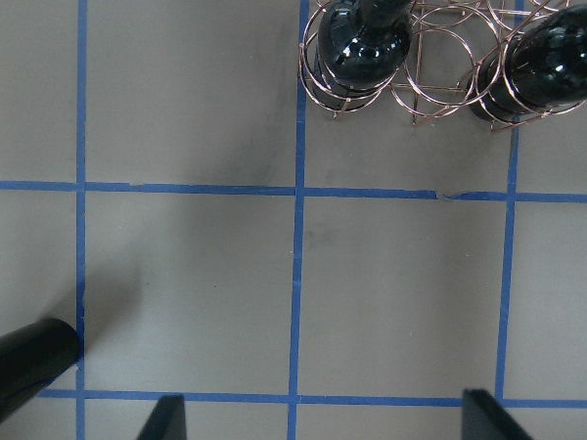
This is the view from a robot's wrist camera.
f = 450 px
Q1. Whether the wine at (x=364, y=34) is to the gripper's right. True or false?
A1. True

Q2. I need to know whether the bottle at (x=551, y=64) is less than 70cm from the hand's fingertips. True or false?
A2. True

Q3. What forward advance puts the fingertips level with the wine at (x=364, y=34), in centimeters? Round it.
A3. 17

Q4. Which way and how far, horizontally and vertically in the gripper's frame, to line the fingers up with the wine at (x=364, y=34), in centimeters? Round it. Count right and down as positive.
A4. 4, -18

